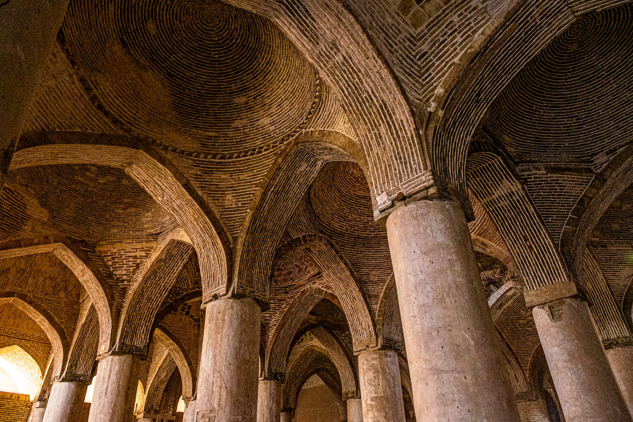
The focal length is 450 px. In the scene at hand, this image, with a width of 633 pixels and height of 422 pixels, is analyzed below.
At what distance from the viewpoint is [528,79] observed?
7.50m

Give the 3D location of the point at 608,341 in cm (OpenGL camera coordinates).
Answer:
(586, -262, -899)

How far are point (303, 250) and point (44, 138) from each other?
5.91 meters

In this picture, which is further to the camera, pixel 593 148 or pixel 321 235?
pixel 321 235

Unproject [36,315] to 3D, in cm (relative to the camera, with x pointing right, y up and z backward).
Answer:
(-724, -272, -1160)

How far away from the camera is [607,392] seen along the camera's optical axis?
6.12 meters

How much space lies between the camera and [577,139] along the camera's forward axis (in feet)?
26.0

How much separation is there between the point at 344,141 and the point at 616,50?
4.65m

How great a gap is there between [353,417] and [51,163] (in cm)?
1021

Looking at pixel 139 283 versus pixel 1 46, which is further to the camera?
pixel 139 283

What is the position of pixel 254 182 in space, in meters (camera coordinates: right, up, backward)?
(-1.09, 0.50, -7.92)

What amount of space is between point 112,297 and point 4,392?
6.70 metres

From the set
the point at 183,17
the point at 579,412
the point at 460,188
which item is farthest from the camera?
the point at 183,17

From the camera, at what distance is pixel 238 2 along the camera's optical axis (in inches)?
223

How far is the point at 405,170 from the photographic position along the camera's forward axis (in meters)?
5.07

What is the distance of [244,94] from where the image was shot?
7.81 meters

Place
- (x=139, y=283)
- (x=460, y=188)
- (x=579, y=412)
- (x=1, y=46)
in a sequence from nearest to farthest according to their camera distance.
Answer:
1. (x=1, y=46)
2. (x=460, y=188)
3. (x=579, y=412)
4. (x=139, y=283)

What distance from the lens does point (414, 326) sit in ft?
13.2

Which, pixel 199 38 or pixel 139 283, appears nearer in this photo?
pixel 199 38

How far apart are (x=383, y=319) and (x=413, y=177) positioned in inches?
237

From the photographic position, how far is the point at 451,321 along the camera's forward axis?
3.86 meters

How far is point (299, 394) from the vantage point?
19891mm

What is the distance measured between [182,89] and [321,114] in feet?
8.33
